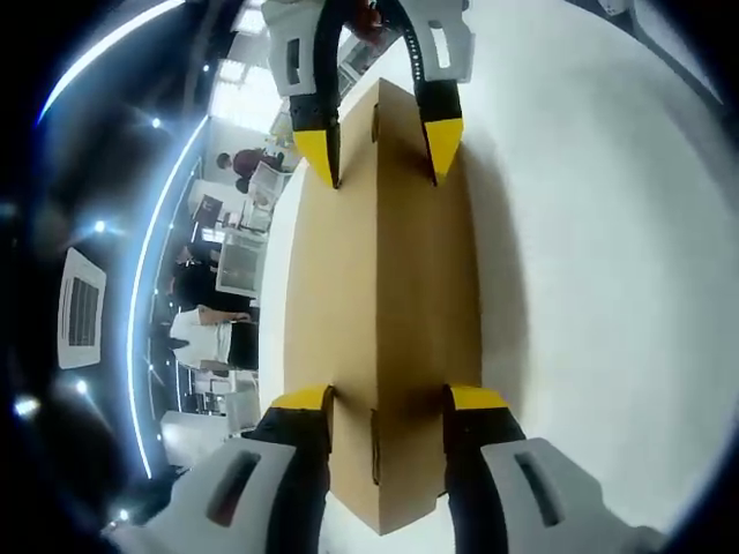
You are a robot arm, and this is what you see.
- What's the camera's distance to the plain brown cardboard shoe box at pixel (381,300)?
a: 0.024 meters
b: 0.099 meters
c: 0.048 meters
d: 0.012 meters
- b: 0.099 meters
- camera to point (550,269) distance pls
a: 0.122 meters
b: 0.180 meters
- a: 0.122 meters
- Which has the larger depth value, point (450,284) or point (234,231)?
a: point (234,231)
b: point (450,284)
- a: point (234,231)
- What's the additional depth of point (277,103) compared with point (479,102)?
a: 1.939 meters
b: 3.271 meters
- b: 3.271 meters
